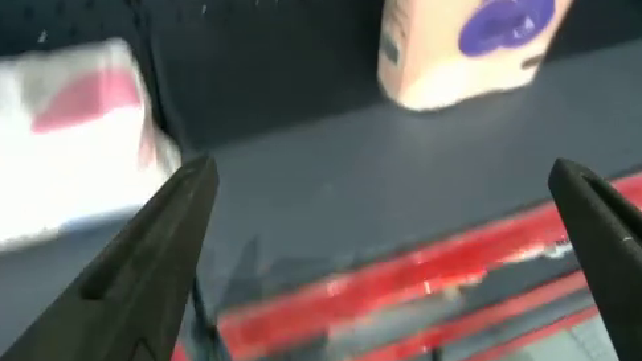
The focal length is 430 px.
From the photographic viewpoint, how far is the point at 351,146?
1.225 ft

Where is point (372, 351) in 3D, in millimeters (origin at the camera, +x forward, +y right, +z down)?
(689, 83, 277)

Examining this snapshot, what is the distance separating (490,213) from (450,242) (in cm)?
4.1

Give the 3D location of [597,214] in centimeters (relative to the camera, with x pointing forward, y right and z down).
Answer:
(9.6, 6.5, 0.8)

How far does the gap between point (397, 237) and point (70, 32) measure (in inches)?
14.66

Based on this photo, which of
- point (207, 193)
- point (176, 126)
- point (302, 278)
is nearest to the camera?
point (207, 193)

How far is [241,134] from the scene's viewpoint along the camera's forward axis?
15.10 inches

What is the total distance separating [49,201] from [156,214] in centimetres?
24.0

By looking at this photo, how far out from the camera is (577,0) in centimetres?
48.9

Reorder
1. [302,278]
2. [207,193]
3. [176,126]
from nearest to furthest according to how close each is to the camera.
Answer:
[207,193], [302,278], [176,126]

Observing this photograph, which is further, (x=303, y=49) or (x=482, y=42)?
(x=303, y=49)

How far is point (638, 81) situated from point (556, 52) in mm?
85

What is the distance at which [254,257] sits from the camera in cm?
32.0

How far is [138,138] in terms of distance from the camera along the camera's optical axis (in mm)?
273

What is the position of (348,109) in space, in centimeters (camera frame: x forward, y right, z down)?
(39.8, 2.6, -6.5)

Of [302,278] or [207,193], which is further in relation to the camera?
[302,278]

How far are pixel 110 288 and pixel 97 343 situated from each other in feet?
0.046

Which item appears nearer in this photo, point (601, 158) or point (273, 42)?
point (601, 158)

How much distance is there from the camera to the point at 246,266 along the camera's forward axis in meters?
0.315

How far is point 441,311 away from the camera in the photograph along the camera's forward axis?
0.715 metres

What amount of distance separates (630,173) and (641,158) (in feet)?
0.075

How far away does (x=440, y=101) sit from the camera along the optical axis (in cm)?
38.1

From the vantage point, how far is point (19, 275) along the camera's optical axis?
320mm
